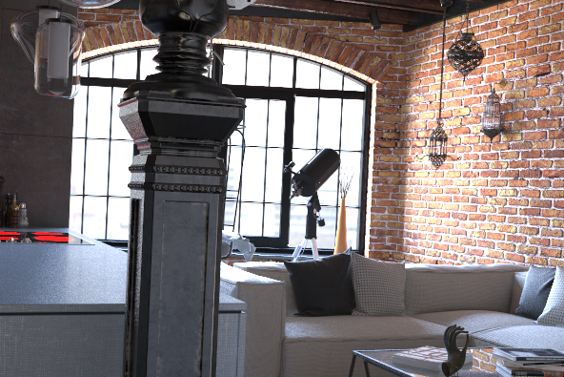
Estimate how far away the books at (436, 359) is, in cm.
358.6
